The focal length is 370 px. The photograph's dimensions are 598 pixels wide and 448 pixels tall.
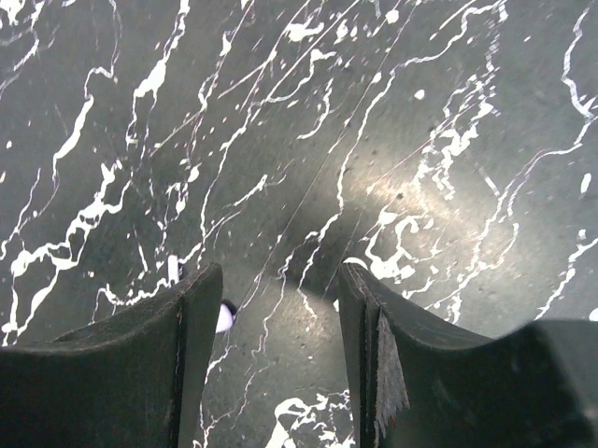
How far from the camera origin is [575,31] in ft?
0.650

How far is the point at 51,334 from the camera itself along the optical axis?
0.260 m

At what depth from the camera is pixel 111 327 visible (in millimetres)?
80

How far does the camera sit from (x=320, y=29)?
22.1 centimetres

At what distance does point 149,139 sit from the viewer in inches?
9.52

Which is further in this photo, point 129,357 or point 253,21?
point 253,21

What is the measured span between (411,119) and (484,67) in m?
0.049

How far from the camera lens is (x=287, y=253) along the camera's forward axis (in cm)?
22.9

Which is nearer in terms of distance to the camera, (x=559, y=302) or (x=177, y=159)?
(x=559, y=302)

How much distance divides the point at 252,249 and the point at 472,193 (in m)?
0.135

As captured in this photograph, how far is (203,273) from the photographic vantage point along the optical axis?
0.125 metres

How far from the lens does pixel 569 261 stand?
0.663 ft

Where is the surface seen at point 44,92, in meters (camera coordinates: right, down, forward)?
(-0.178, -0.094, 0.254)

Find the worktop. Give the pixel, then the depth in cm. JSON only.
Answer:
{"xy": [420, 140], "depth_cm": 21.3}

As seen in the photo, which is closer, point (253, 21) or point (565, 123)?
point (565, 123)

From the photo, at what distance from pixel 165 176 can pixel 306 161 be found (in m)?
0.094

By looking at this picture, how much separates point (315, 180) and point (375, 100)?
5.9 centimetres

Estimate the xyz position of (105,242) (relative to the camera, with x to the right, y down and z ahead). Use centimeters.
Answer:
(-13.3, 1.0, 25.0)
